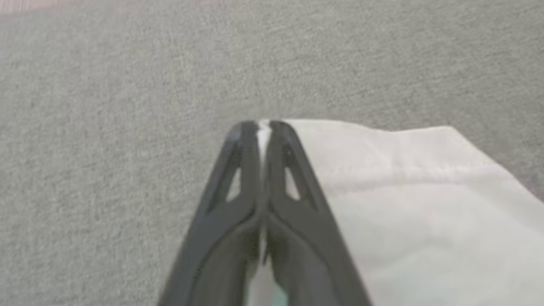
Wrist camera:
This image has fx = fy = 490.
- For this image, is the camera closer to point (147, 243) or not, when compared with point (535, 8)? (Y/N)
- Y
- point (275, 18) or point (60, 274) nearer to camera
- point (60, 274)
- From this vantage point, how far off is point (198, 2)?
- 26.4 cm
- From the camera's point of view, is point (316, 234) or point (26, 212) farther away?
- point (26, 212)
